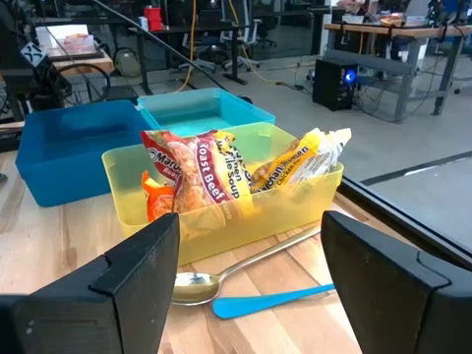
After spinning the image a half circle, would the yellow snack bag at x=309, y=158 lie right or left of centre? left
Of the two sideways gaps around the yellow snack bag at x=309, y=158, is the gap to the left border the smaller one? no
